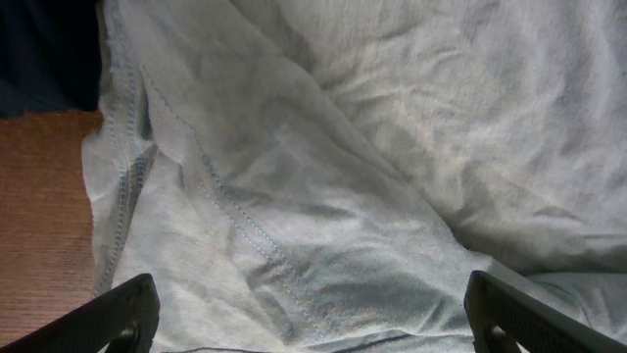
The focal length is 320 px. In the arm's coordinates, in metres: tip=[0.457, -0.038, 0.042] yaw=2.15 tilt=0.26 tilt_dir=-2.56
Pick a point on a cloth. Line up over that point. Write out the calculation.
Cloth: pixel (331, 128)
Where the gripper would land: (312, 244)
Offset right in the picture ≈ 0.006 m
Offset up in the picture ≈ 0.046 m
Picture right, in the arm's axes = (cos(yaw), sin(yaw)) = (cos(2.15), sin(2.15)) = (-0.547, 0.837)
Picture up, in the arm's axes = (-sin(yaw), cos(yaw)) = (-0.837, -0.547)
Move = offset right * picture right + offset up * picture up = 0.006 * (-0.547, 0.837) + 0.046 * (-0.837, -0.547) = (-0.042, -0.020) m
Goal = tip + move = (0.457, -0.038) + (-0.042, -0.020) = (0.415, -0.058) m
Distance to move = sqrt((-0.042)^2 + (-0.020)^2) = 0.047 m
Lined up before the move (within 0.02 m)? 0.047 >= 0.02, so no
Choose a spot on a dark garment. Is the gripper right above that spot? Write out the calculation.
Dark garment: pixel (51, 64)
Where the gripper would land: (312, 244)
Offset right in the picture ≈ -0.085 m
Offset up in the picture ≈ 0.067 m
Picture right, in the arm's axes = (cos(yaw), sin(yaw)) = (cos(2.15), sin(2.15)) = (-0.547, 0.837)
Picture up, in the arm's axes = (-sin(yaw), cos(yaw)) = (-0.837, -0.547)
Move = offset right * picture right + offset up * picture up = -0.085 * (-0.547, 0.837) + 0.067 * (-0.837, -0.547) = (-0.010, -0.108) m
Goal = tip + move = (0.457, -0.038) + (-0.010, -0.108) = (0.447, -0.146) m
Distance to move = sqrt((-0.010)^2 + (-0.108)^2) = 0.108 m
Lined up (within 0.02 m)? 0.108 >= 0.02, so no
